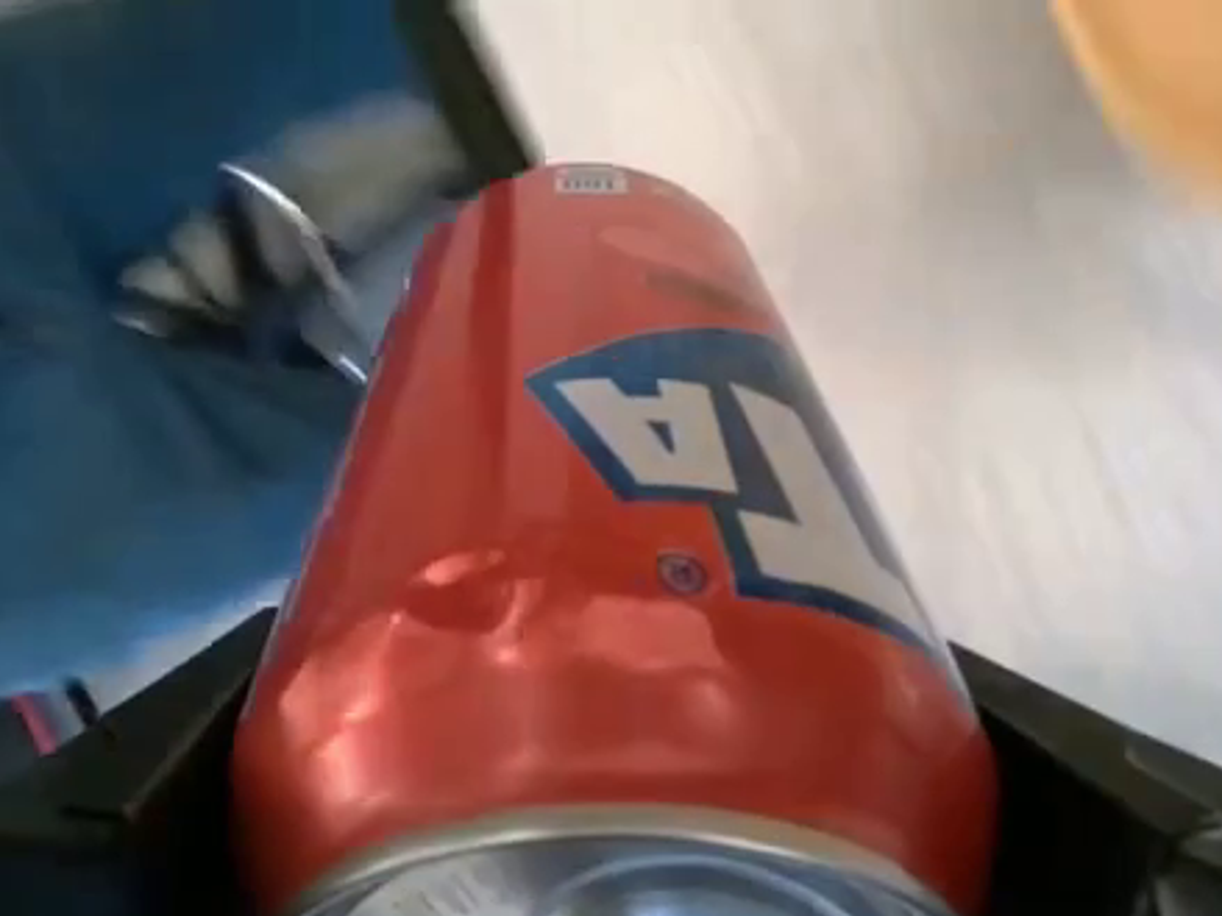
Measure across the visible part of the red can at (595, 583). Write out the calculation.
Actual span ≈ 5.2 cm
Edge pixels: (296, 583), (908, 583)
Span in pixels = 908 - 296 = 612 px
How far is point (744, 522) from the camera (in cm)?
7.0
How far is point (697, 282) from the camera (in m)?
0.10
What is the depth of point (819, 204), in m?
0.26
